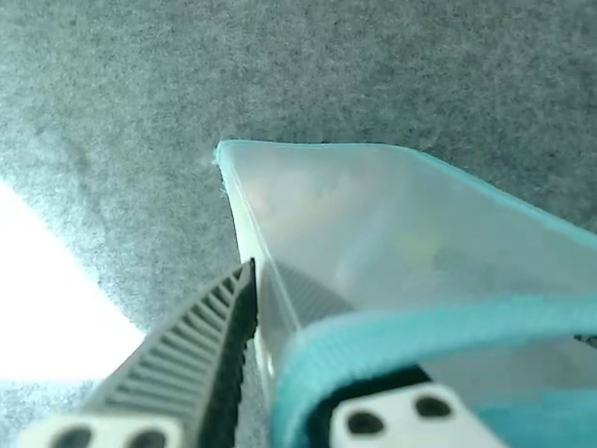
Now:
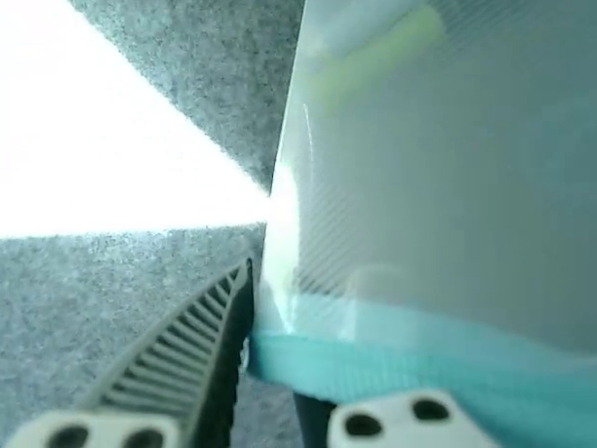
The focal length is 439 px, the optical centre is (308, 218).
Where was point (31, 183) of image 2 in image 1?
[14, 332]
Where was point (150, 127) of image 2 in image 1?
[103, 302]
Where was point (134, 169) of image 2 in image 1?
[85, 329]
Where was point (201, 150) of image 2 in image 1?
[132, 320]
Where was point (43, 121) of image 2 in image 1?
[34, 292]
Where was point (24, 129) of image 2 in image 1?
[20, 296]
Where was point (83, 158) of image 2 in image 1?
[53, 319]
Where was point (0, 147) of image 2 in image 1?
[0, 306]
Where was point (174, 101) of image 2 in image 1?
[121, 288]
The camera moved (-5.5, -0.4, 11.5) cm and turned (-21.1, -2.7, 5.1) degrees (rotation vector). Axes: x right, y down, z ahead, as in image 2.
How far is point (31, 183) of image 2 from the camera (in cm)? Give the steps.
Match in image 1: (14, 332)
Lens distortion: small
With the camera's turn undone = (14, 332) rotated by (21.1, 2.7, -5.1) degrees = (56, 190)
Parallax in x = 56 - 31 = 25 px
Pixels from centre = 56 - 308 = -252 px
Depth = (focal length * move right - pixels from centre * move ahead) / parallax = (439 * (-5.5) - (-252) * 11.5) / 25 = (-2414.5 - (-2898)) / 25 = 483.5 / 25 = 19.3 cm
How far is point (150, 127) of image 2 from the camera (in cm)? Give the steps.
Match in image 1: (103, 302)
Lens distortion: small
With the camera's turn undone = (103, 302) rotated by (21.1, 2.7, -5.1) degrees = (130, 155)
Parallax in y = 155 - 127 = 28 px
Pixels from centre = 155 - 218 = -63 px
Depth = (focal length * move down - pixels from centre * move ahead) / parallax = (439 * (-0.4) - (-63) * 11.5) / 28 = (-175.6 - (-724.5)) / 28 = 548.9 / 28 = 19.6 cm
